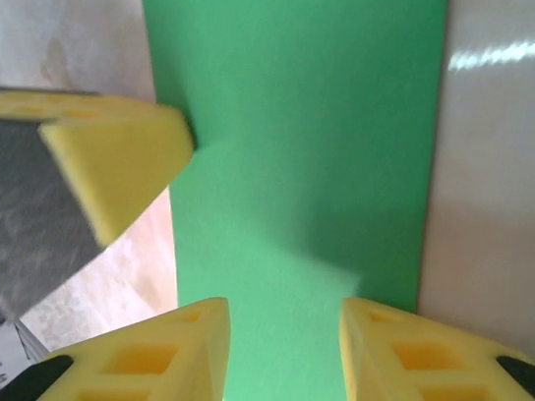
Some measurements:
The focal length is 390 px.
To center the green paper near (297, 37) on the tool axis, the gripper moves 0.2 cm right and 6.2 cm up.
The depth of the green paper near (297, 37) is 8.4 cm.
